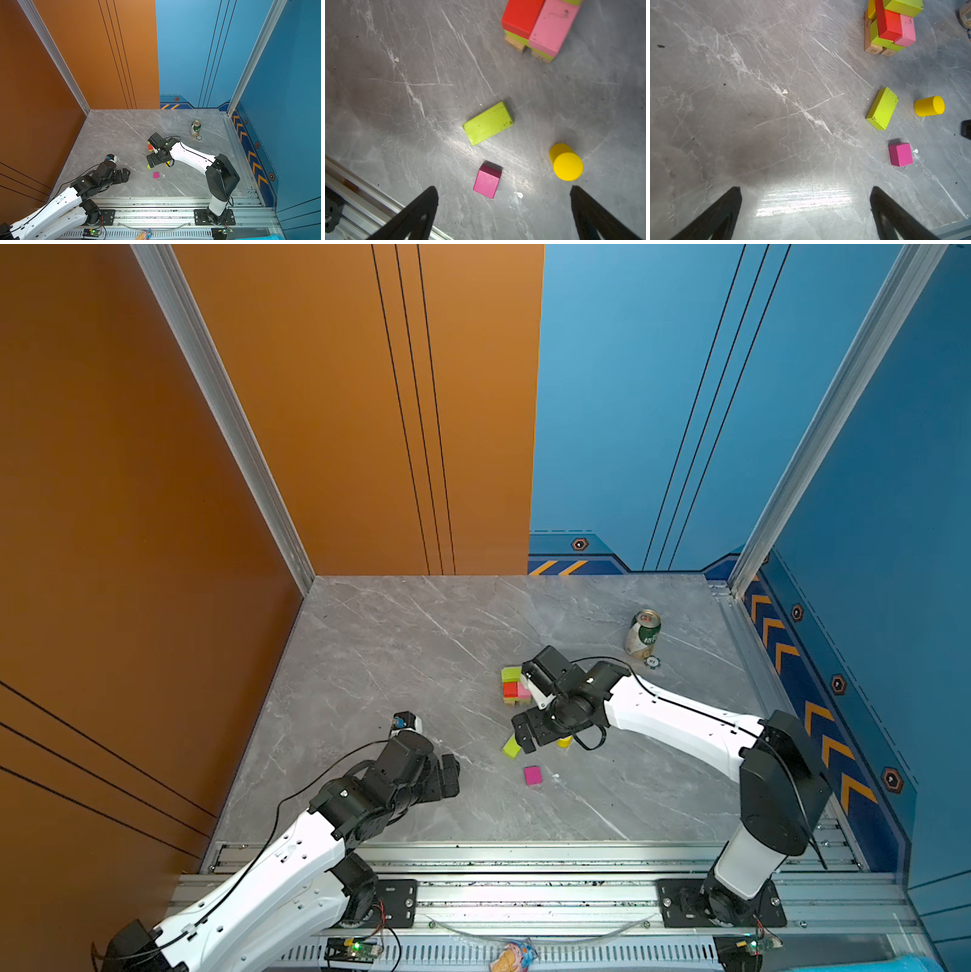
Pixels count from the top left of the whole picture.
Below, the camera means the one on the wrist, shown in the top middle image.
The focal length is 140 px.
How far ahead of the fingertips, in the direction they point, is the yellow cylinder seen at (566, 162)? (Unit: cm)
Around 4.5 centimeters.

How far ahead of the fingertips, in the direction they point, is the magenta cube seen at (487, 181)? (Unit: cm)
Around 6.1 centimeters.

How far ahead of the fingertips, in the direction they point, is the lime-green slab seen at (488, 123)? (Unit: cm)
Around 8.5 centimeters.

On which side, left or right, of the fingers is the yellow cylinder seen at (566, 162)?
Right.

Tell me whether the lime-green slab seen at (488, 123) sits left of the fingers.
Yep.

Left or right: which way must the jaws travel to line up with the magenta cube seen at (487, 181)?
Left.

